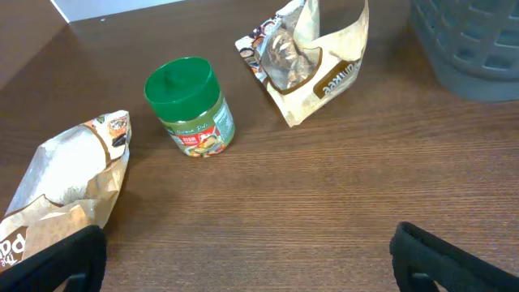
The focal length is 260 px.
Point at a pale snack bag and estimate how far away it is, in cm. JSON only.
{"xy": [305, 65], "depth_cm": 29.4}
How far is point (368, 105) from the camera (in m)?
0.29
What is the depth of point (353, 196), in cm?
22.7
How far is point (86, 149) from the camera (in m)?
0.28
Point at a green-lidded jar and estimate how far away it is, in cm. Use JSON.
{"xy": [182, 92], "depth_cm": 22.8}
